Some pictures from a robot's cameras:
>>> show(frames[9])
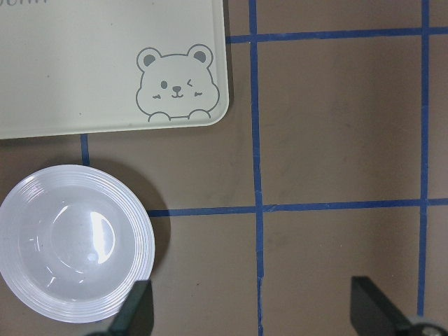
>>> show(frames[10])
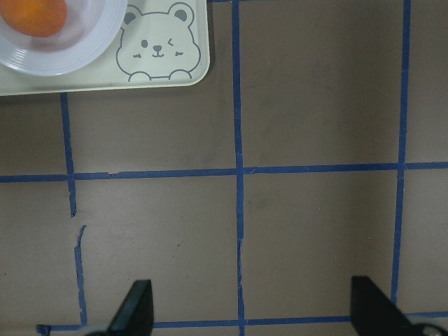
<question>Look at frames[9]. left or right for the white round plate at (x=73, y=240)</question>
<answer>Left</answer>
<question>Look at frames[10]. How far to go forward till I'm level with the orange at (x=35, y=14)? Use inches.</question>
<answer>10.2 inches</answer>
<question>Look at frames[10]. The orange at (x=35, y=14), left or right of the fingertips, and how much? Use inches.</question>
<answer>9.6 inches left</answer>
